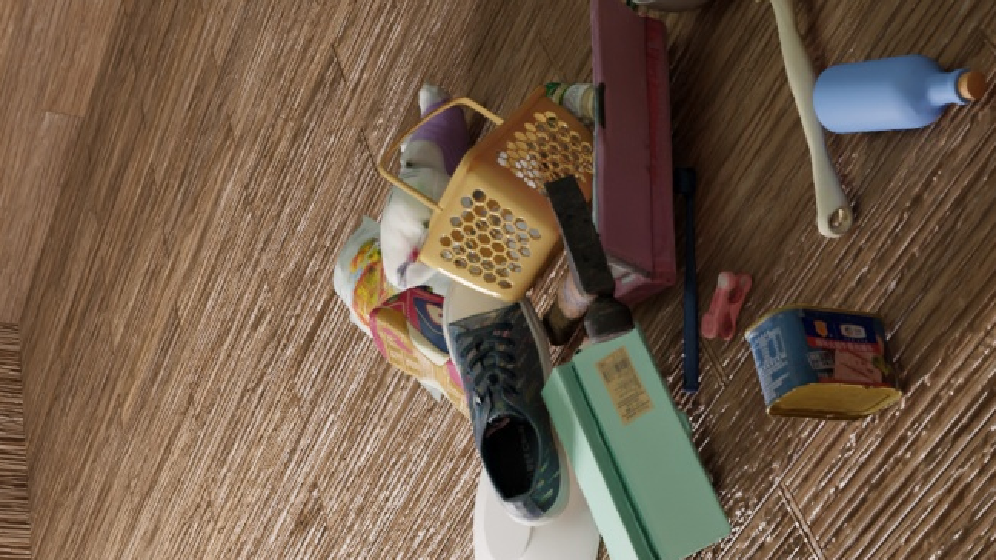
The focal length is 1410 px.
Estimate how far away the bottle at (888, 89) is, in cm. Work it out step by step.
Endpoints: (812, 106), (987, 84)
Real size ≈ 11.7 cm
Size in the image = √((987 - 812)² + (106 - 84)²) = 176 px
Distance from the camera = focal length · real size / size in the image = 1410 · 11.7 / 176 = 93.7 cm
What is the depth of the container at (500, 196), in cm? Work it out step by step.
Endpoints: (379, 174), (594, 174)
Real size ≈ 18.9 cm
Size in the image = 594 - 379 = 215 px
Distance from the camera = focal length · real size / size in the image = 1410 · 18.9 / 215 = 123.9 cm
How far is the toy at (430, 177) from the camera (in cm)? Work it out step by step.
Endpoints: (437, 86), (399, 290)
Real size ≈ 21.7 cm
Size in the image = √((437 - 399)² + (290 - 86)²) = 208 px
Distance from the camera = focal length · real size / size in the image = 1410 · 21.7 / 208 = 147.1 cm
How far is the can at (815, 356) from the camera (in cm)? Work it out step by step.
Endpoints: (753, 362), (892, 362)
Real size ≈ 9.1 cm
Size in the image = 892 - 753 = 139 px
Distance from the camera = focal length · real size / size in the image = 1410 · 9.1 / 139 = 92.3 cm
